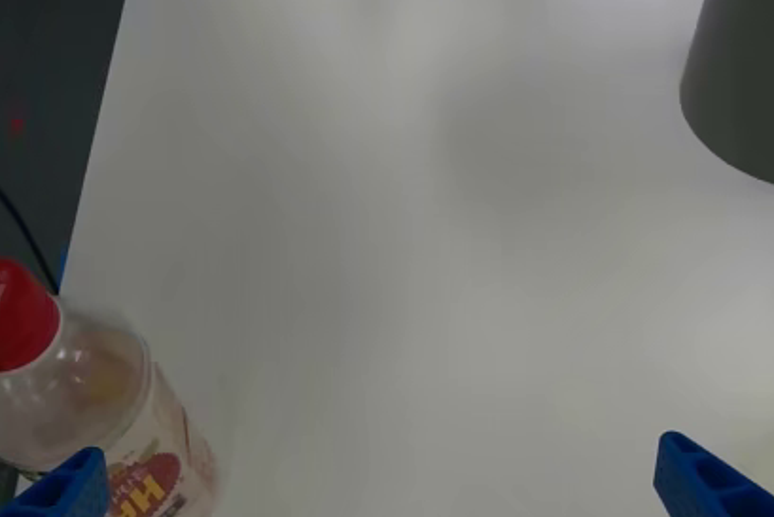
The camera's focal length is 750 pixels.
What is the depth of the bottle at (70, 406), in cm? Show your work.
Physical span ~ 6.1 cm
Edge pixels: (24, 470), (127, 330)
Span in pixels = sqrt((127 - 24)**2 + (470 - 330)**2) = 174 px
Distance from the camera = focal length * physical span / span in pixels = 750 * 6.1 / 174 = 26.3 cm
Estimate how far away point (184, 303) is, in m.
0.468
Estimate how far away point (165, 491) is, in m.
0.336
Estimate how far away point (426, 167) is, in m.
0.535
